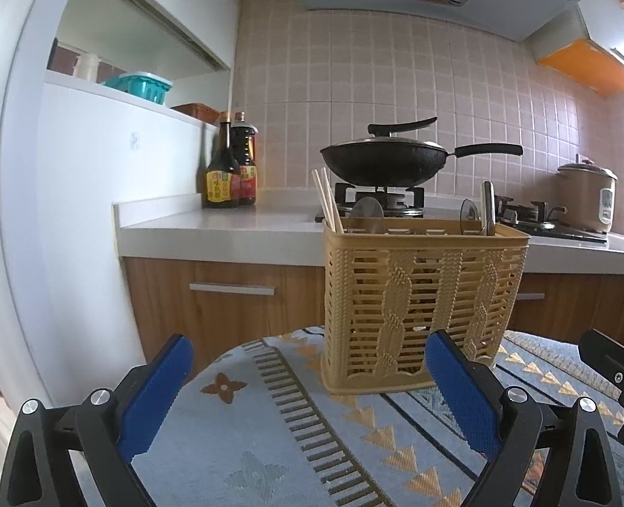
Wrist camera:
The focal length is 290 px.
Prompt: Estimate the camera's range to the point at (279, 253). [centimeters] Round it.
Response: 41

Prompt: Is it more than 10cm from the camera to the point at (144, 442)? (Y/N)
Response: N.

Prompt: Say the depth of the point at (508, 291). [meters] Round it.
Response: 0.22

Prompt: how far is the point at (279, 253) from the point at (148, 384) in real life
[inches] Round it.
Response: 13

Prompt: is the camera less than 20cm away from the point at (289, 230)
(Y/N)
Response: N.

